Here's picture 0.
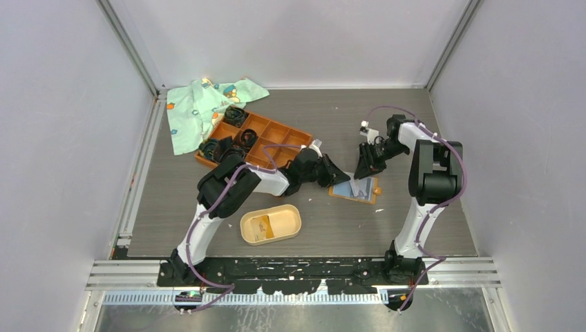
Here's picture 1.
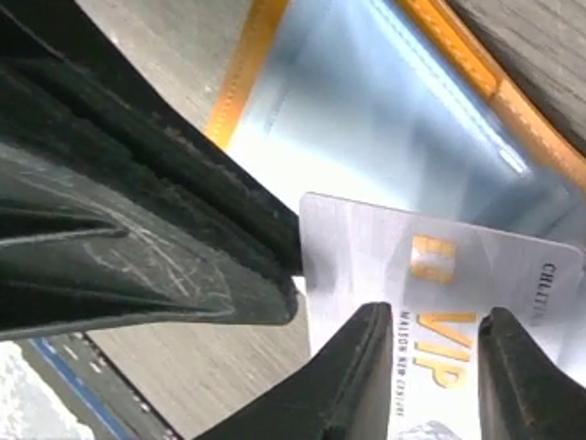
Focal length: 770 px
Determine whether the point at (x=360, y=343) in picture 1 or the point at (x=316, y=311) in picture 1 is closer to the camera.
The point at (x=360, y=343) in picture 1
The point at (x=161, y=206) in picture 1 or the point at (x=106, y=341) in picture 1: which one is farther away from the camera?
The point at (x=106, y=341) in picture 1
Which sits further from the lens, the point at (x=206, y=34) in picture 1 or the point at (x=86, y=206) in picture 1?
The point at (x=206, y=34) in picture 1
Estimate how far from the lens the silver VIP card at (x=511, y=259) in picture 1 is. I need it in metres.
0.143 m
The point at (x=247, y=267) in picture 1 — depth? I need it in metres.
0.148 m
